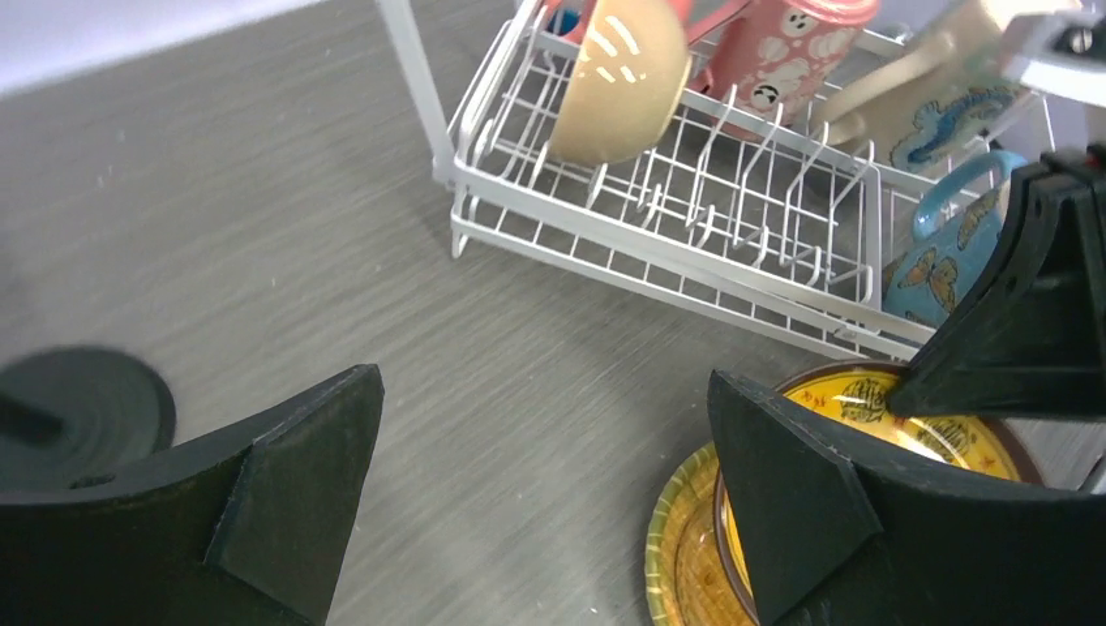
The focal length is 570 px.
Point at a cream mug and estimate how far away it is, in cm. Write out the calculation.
Position in the image: (916, 110)
Edge pixels: (919, 36), (987, 125)
Size in pixels = √((987 − 919)² + (125 − 36)²) = 112 px
Actual size ≈ 7.8 cm
Depth = focal length × actual size / size in pixels = 570 × 7.8 / 112 = 39.7 cm
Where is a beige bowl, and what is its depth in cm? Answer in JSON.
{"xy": [627, 81], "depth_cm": 30.1}
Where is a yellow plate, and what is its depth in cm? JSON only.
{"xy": [839, 390], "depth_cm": 28.0}
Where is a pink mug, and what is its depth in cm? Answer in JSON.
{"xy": [789, 38], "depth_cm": 37.3}
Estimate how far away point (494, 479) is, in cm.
35.1
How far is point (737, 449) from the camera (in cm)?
12.6
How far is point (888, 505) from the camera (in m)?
0.07
